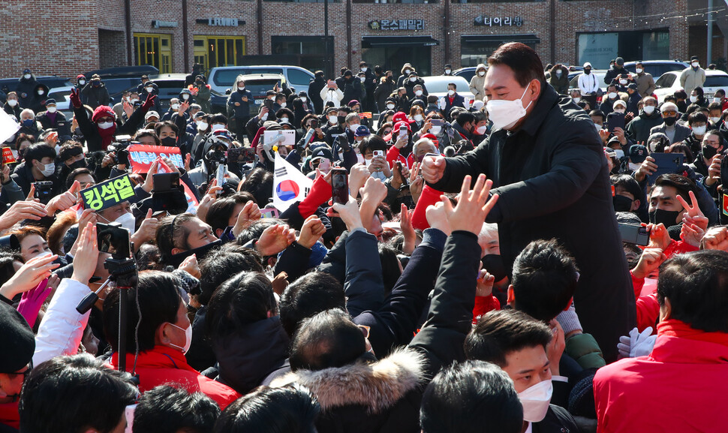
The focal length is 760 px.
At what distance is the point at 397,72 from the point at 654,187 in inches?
1133

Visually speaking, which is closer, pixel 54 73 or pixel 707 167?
pixel 707 167

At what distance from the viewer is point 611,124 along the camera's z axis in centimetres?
1270

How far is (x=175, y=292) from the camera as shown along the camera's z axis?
293 centimetres

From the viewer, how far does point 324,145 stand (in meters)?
9.20

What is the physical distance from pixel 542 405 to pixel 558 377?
26 cm

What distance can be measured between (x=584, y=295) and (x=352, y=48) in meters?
31.3

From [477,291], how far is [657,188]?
9.93ft

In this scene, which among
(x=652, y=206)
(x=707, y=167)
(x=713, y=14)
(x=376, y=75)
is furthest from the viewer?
(x=713, y=14)

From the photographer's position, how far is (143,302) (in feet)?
9.39

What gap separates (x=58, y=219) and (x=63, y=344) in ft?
8.36

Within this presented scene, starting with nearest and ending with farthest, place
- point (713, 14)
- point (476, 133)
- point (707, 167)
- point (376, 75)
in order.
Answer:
point (707, 167) < point (476, 133) < point (376, 75) < point (713, 14)

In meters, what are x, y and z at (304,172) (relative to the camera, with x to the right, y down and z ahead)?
(-0.71, -0.53, 9.03)

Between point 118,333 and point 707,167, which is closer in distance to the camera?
point 118,333

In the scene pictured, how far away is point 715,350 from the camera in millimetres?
2285

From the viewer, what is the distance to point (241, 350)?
9.17 feet

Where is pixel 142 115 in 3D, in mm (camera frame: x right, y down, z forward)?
(-3265, -1491, 11180)

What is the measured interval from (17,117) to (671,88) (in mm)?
16919

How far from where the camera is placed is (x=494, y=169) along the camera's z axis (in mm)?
3240

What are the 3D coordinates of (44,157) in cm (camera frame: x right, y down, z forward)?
(-349, -64, 829)

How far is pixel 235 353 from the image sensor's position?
280cm

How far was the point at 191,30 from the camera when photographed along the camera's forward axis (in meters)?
30.9
